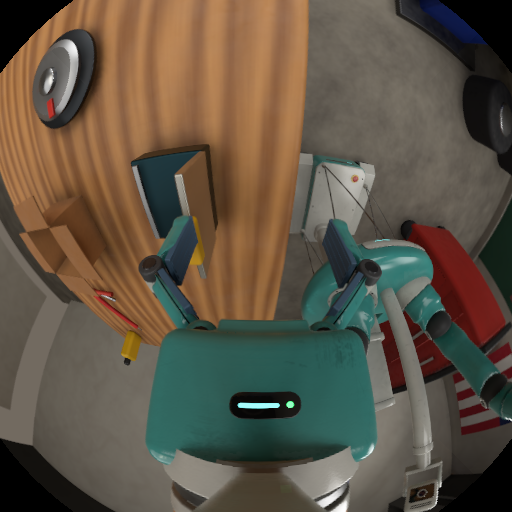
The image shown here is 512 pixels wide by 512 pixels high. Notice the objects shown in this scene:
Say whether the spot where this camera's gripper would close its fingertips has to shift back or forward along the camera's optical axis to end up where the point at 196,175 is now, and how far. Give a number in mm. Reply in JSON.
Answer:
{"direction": "forward", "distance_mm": 27}

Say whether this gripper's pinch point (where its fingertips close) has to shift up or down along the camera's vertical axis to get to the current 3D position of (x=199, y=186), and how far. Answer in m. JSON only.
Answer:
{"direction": "up", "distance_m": 0.050}

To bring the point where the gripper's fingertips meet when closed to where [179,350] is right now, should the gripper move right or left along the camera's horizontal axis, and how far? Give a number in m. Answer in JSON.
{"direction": "left", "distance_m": 0.027}

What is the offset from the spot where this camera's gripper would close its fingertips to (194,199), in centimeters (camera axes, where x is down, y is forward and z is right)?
(-3.3, 2.9, -6.0)

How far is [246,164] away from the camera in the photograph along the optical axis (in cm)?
23.6

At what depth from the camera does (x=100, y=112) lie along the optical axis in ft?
0.500

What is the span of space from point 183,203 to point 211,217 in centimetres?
8.7

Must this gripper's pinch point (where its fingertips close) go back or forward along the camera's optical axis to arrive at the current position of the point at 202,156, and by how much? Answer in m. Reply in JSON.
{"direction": "forward", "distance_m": 0.039}

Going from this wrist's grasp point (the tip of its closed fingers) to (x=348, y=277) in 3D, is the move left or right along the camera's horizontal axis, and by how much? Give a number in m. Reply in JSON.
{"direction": "right", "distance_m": 0.052}

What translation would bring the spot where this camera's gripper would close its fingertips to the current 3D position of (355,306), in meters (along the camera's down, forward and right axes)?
(0.045, -0.051, 0.047)

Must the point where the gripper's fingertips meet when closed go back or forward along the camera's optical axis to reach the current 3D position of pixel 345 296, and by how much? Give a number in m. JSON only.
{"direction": "back", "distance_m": 0.055}

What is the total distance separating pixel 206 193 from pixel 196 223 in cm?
6.4

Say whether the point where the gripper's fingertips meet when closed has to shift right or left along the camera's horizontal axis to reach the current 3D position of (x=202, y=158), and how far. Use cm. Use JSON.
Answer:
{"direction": "left", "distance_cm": 5.9}

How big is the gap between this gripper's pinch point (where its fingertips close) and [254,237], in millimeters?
193

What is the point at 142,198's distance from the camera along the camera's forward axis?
0.701 ft

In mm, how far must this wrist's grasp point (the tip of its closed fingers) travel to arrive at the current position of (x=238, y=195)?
155

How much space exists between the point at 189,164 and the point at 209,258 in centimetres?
11.9

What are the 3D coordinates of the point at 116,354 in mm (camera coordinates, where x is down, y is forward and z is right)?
(1512, 2073, -2141)

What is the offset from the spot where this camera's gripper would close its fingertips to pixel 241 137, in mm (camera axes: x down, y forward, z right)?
(-132, 74, -22)

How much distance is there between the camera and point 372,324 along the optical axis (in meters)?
0.417
